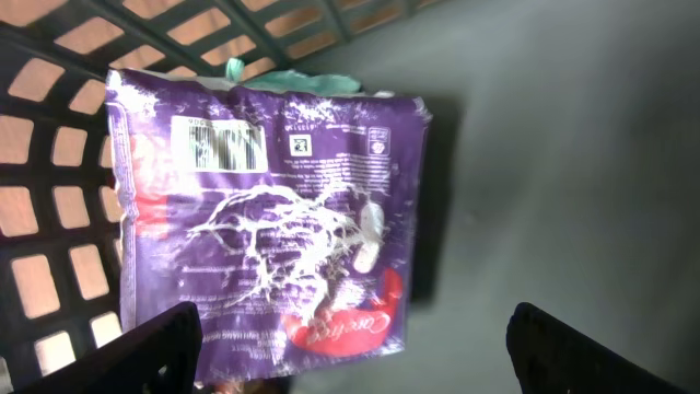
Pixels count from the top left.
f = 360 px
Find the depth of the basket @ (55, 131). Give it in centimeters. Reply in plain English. Approximately 16.3 centimeters.
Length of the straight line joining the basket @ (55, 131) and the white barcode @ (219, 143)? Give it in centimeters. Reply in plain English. approx 9.7 centimeters
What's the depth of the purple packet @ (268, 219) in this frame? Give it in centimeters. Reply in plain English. The purple packet @ (268, 219) sits about 13.7 centimeters away.
